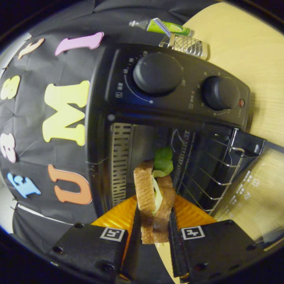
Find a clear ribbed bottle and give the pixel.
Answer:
[188,45]

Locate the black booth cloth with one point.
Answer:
(32, 130)

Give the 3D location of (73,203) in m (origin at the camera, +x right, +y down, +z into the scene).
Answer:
(-0.397, 0.393, 0.557)

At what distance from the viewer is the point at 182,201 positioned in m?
0.11

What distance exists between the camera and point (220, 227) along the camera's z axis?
0.05 meters

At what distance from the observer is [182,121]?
94 millimetres

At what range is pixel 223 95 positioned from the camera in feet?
0.25

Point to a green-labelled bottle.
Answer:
(169, 27)

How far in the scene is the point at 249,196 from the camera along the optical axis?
0.345 feet

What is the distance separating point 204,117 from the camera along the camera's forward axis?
9.4 cm

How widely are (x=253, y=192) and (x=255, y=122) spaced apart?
0.355ft

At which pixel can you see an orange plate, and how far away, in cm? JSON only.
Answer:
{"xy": [119, 217], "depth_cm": 8.9}

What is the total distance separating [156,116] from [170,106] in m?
0.01

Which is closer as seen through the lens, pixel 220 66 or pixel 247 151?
pixel 247 151

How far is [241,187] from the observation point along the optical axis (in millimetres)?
126

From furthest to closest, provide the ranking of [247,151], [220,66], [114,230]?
[220,66], [247,151], [114,230]

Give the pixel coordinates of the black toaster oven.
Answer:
(170, 91)

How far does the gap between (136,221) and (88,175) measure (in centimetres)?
6.0

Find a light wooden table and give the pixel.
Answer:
(277, 78)

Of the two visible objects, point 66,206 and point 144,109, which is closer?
point 144,109

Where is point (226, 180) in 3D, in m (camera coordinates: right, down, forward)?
(0.102, 0.055, 0.123)

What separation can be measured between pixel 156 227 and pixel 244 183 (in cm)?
13.5

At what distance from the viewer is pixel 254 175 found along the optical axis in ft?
0.35
